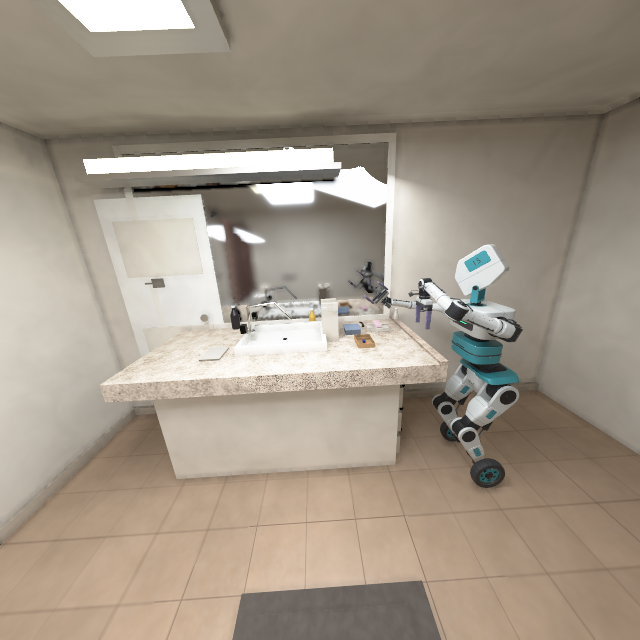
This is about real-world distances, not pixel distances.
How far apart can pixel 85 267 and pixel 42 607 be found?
7.163 feet

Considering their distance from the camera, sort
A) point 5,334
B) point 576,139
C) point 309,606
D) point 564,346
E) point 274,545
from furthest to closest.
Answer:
point 564,346, point 576,139, point 5,334, point 274,545, point 309,606

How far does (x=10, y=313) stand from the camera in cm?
153.9

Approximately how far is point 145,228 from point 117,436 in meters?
1.918

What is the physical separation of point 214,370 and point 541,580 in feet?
6.557

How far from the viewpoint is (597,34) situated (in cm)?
110.5

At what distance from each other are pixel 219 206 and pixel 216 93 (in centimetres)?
72.6

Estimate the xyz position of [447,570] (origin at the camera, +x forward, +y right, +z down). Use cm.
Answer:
(119.9, 64.7, 127.1)

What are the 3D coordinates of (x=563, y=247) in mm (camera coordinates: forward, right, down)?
(2152, 2218, -660)

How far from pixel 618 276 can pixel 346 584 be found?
2.798 m

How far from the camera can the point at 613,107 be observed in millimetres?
1768

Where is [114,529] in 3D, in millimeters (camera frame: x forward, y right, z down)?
(1457, -1267, 1291)

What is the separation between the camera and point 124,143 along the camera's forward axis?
1815 mm

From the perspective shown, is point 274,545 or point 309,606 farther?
point 274,545

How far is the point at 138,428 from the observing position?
90.47 inches

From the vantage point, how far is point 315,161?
1.743 metres

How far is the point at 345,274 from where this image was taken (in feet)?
7.048

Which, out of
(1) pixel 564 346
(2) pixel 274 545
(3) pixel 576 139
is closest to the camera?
(2) pixel 274 545

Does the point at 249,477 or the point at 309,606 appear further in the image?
the point at 249,477

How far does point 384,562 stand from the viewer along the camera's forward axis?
1.241 meters

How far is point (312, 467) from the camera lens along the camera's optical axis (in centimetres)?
176.6

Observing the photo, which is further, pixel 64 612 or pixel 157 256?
pixel 157 256

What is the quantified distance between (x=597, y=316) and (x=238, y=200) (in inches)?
123.39
